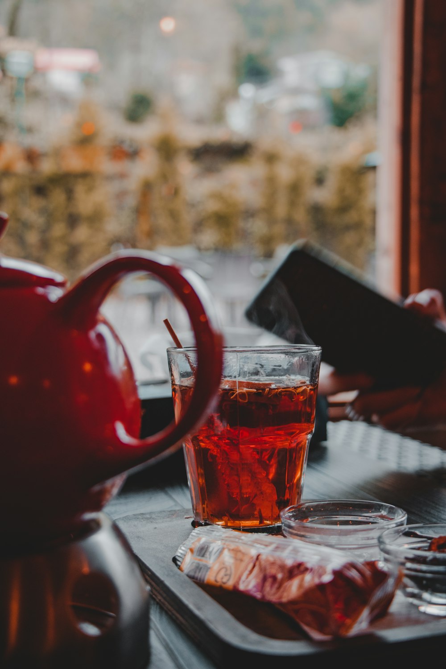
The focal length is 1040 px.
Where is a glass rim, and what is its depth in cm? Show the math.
Location: (257, 348)
Endpoints: (167, 349), (321, 348)
Size in pixels = sqrt((321 - 167)^2 + (349 - 348)^2) = 154 px
Physical size ≈ 8.6 cm
Depth = focal length * physical size / size in pixels = 1040 * 8.6 / 154 = 58.1 cm
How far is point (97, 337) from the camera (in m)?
0.45
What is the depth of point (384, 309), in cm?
74.3
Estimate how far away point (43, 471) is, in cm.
43.2
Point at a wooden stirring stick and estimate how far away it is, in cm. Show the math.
Location: (178, 342)
Endpoints: (164, 318), (195, 373)
Size in pixels = sqrt((195 - 164)^2 + (373 - 318)^2) = 63 px
Physical size ≈ 3.7 cm
Depth = focal length * physical size / size in pixels = 1040 * 3.7 / 63 = 61.1 cm
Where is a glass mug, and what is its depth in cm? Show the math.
Location: (249, 433)
Endpoints: (233, 526), (265, 347)
Size in pixels = sqrt((265 - 233)^2 + (526 - 347)^2) = 182 px
Physical size ≈ 10.2 cm
Depth = focal length * physical size / size in pixels = 1040 * 10.2 / 182 = 58.3 cm
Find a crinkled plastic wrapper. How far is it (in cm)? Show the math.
Location: (291, 577)
Endpoints: (179, 547), (388, 605)
Size in pixels = sqrt((388 - 179)^2 + (605 - 547)^2) = 217 px
Physical size ≈ 9.6 cm
Depth = focal length * physical size / size in pixels = 1040 * 9.6 / 217 = 46.0 cm
